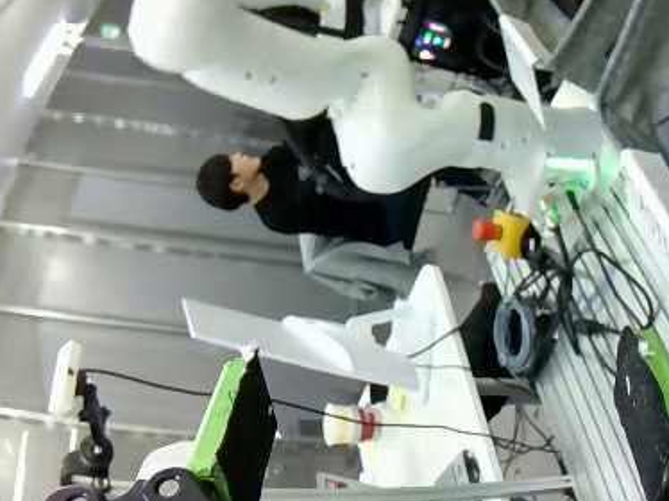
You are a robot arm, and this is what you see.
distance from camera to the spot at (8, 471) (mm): 2437
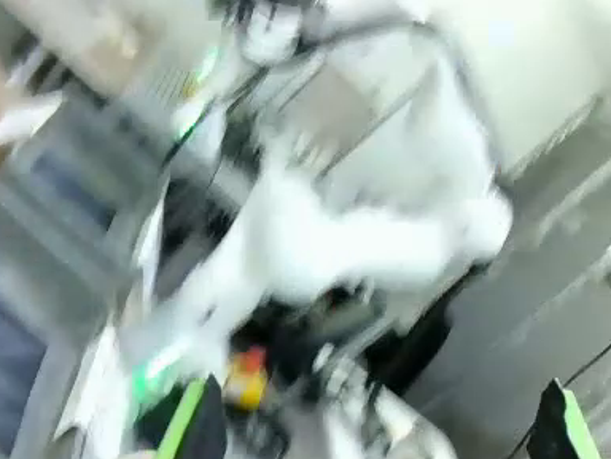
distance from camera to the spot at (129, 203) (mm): 949
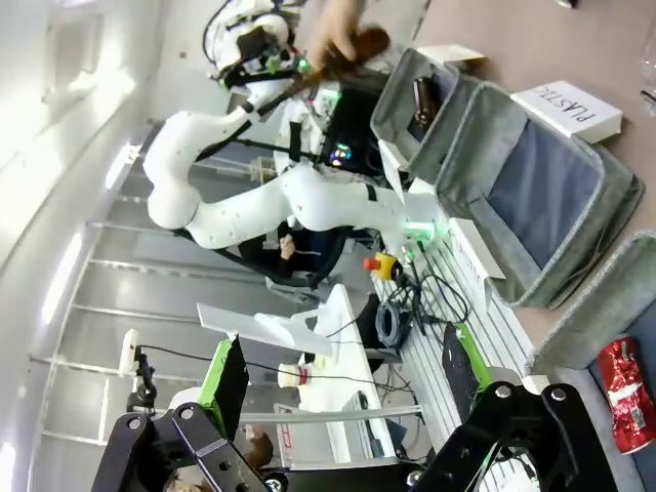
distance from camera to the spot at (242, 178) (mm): 5691
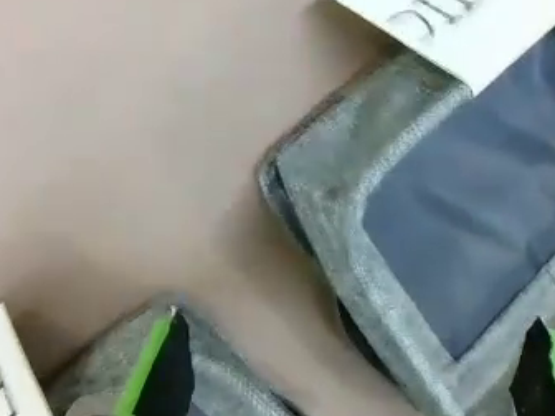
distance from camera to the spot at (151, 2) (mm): 298
